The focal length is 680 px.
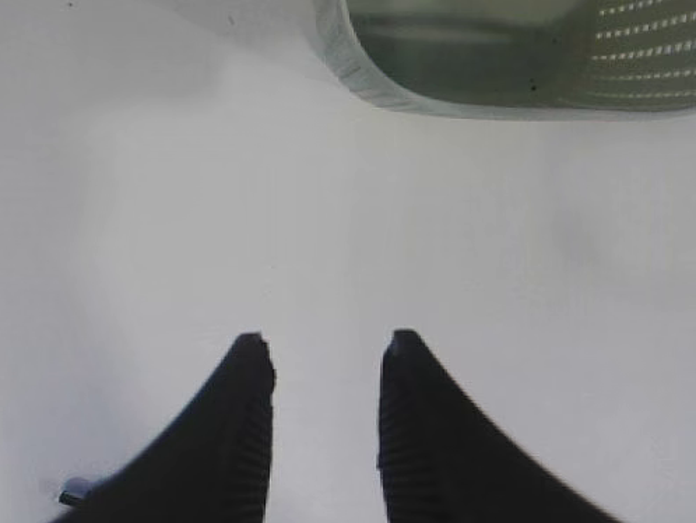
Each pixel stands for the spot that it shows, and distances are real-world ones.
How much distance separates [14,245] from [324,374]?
0.14 metres

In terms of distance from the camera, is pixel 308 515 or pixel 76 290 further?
pixel 308 515

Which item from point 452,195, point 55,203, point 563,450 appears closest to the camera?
point 55,203

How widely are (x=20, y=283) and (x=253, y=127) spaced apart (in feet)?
0.37

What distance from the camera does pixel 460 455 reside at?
0.08 metres

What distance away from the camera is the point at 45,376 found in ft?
0.92

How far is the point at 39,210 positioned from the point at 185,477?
0.23m

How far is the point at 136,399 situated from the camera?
0.29 m

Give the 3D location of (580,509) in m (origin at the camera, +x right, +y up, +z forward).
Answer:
(0.023, -0.025, 0.072)

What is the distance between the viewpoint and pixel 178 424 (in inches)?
3.47

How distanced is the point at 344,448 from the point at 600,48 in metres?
0.21

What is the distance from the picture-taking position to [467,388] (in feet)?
1.05

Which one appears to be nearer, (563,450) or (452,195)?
(452,195)

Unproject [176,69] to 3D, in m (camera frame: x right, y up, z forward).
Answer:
(-0.071, 0.080, 0.278)

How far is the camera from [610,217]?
0.33 m

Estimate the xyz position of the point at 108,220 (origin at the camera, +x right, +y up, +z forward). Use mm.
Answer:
(-98, 17, 279)

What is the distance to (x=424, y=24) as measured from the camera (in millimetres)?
300

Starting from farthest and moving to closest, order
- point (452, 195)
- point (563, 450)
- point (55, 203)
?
1. point (563, 450)
2. point (452, 195)
3. point (55, 203)

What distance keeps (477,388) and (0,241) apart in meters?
0.21

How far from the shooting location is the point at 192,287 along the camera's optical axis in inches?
11.37

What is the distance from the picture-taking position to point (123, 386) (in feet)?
0.94

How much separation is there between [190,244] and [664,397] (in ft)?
0.78

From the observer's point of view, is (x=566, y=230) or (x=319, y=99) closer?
(x=319, y=99)
